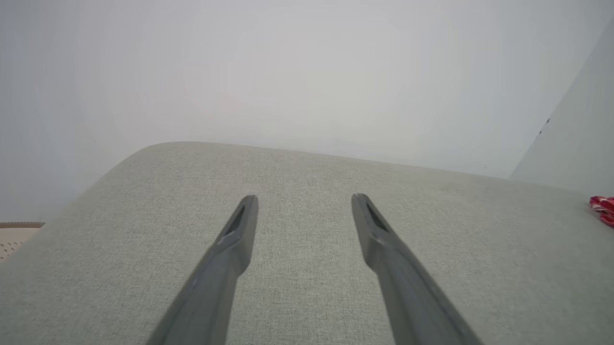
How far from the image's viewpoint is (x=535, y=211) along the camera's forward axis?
36.6 centimetres

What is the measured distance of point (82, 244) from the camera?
0.23m

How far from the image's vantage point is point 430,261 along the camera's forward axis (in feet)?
0.86

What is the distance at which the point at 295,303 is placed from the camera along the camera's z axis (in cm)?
21.1

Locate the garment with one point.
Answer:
[604,209]

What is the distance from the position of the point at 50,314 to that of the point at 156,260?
0.08 m

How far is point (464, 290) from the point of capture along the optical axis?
0.773ft

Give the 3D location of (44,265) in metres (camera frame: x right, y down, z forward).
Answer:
(-0.246, 0.098, 0.208)

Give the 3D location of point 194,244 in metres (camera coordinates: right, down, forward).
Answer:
(-0.116, 0.087, 0.249)

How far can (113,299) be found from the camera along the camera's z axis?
19.2cm

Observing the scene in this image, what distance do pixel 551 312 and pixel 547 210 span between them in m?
0.23

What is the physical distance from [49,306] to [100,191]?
158mm

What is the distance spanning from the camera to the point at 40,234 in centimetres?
23.7

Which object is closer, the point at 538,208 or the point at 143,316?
the point at 143,316

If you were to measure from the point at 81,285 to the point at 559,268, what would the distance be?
0.52m

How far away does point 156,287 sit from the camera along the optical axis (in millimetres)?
205

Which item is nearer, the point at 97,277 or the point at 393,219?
the point at 97,277
